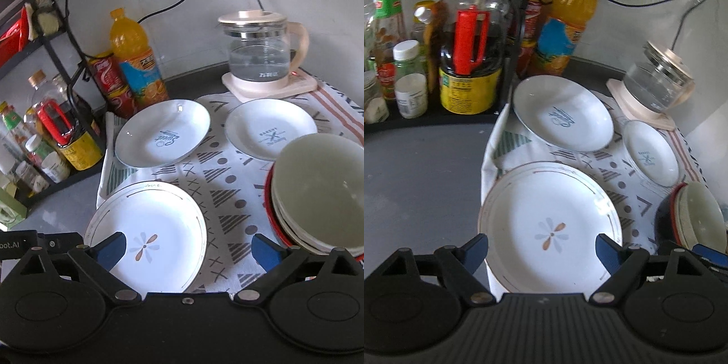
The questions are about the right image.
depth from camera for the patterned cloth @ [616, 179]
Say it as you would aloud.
thirty-eight centimetres
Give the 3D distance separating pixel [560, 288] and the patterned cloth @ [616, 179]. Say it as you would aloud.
twenty-two centimetres
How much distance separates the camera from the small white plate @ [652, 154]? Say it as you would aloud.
forty-six centimetres
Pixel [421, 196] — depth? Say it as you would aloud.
twenty-six centimetres
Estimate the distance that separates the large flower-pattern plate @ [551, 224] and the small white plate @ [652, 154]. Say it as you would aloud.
thirty-three centimetres
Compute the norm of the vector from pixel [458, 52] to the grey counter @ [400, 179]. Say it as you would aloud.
twenty centimetres
